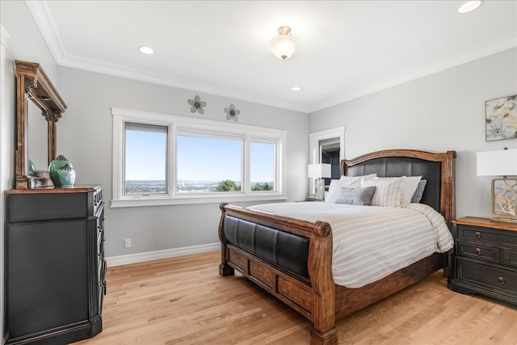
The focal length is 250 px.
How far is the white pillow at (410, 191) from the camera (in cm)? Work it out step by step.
Endpoints: (411, 176), (402, 207)
Real span ≈ 39.6 cm
Span in pixels = √((411 − 402)² + (207 − 176)²) = 32 px
Depth = focal length × real span / span in pixels = 250 × 39.6 / 32 = 309.4 cm
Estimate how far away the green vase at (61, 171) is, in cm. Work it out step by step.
Endpoints: (61, 154), (61, 187)
Real span ≈ 27.1 cm
Span in pixels = 187 − 154 = 33 px
Depth = focal length × real span / span in pixels = 250 × 27.1 / 33 = 205.3 cm
